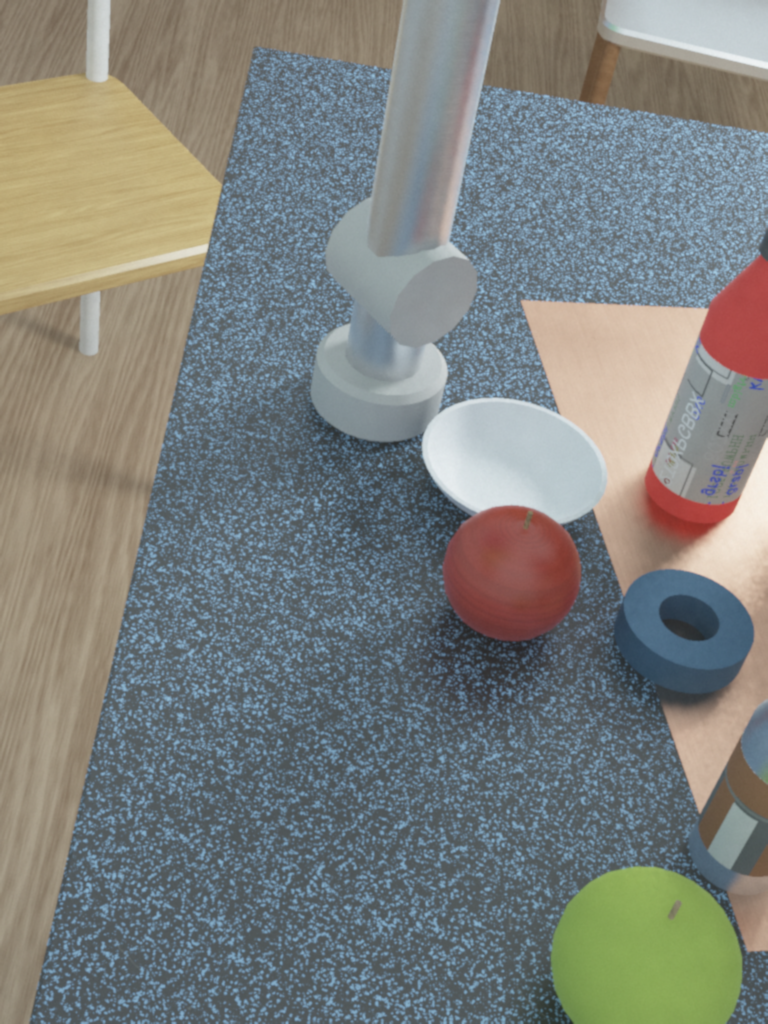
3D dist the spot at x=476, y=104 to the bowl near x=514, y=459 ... 21.0 cm.
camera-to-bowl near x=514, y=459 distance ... 85.2 cm.
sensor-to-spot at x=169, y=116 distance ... 282.5 cm.
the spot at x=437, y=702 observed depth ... 71.8 cm.
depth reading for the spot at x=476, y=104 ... 73.4 cm.
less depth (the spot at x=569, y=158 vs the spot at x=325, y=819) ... The spot at x=325, y=819.
